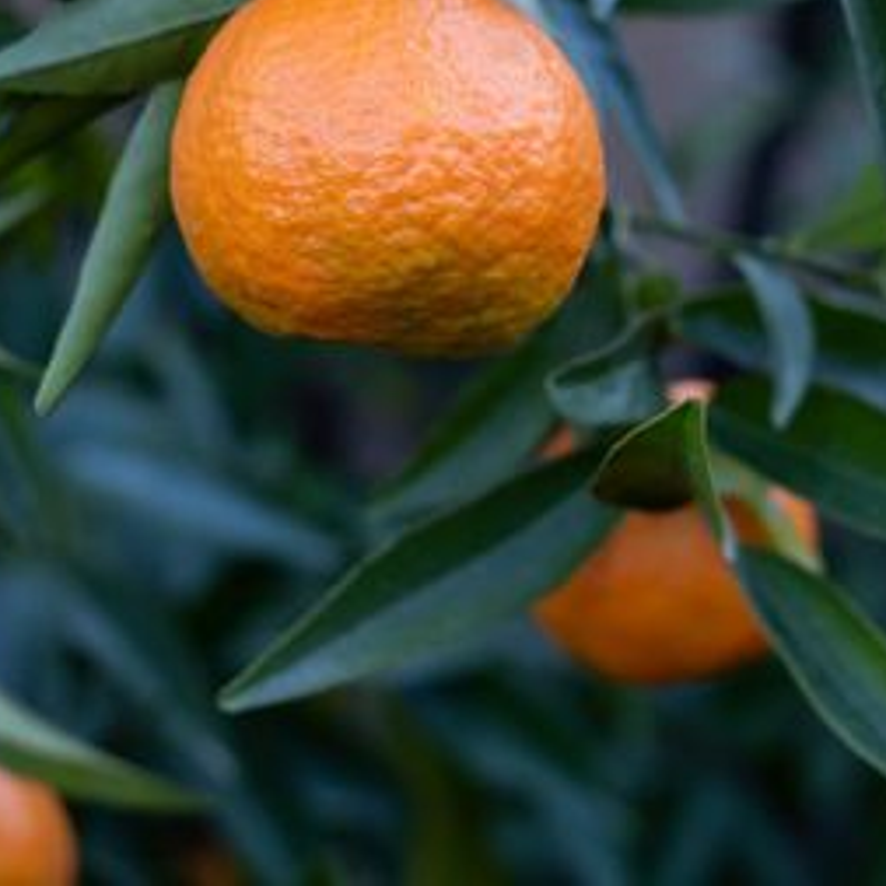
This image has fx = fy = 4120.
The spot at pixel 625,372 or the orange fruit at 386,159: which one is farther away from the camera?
The spot at pixel 625,372
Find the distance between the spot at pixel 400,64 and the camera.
Roughly 0.673 m
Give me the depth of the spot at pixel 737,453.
Roughly 0.821 m
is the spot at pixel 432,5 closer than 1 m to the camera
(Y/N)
Y
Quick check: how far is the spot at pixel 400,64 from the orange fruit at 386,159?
Roughly 0.016 m
